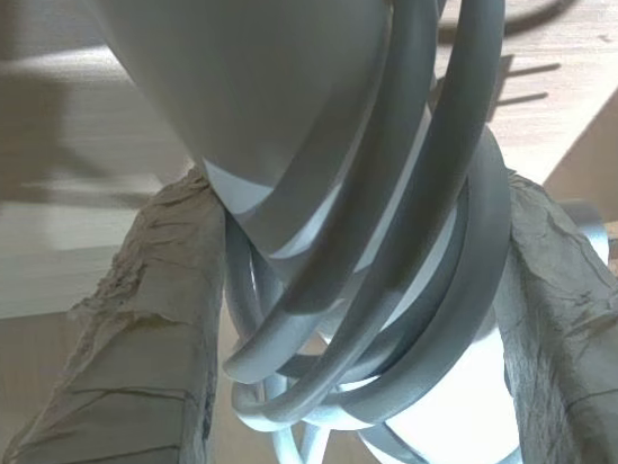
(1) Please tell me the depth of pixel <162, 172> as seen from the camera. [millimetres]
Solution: 209 millimetres
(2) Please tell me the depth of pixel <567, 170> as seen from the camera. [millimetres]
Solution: 258 millimetres
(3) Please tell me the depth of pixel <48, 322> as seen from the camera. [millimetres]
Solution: 253 millimetres
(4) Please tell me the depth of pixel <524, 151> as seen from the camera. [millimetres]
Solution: 255 millimetres
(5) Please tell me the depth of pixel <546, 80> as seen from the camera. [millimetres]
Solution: 221 millimetres
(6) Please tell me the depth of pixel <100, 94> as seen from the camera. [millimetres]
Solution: 175 millimetres
